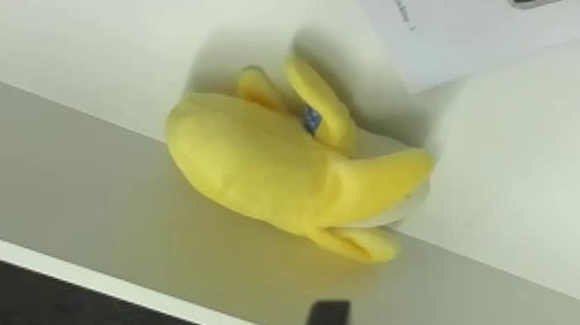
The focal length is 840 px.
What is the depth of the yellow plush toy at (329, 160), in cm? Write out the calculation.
Real size ≈ 12.0 cm
Edge pixels: (184, 99), (419, 199)
Size in the image = sqrt((419 - 184)^2 + (199 - 99)^2) = 255 px
Distance = focal length * real size / size in the image = 840 * 12.0 / 255 = 39.5 cm
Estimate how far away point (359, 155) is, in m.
0.404
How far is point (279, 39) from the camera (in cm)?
40.0
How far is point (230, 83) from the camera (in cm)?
42.0
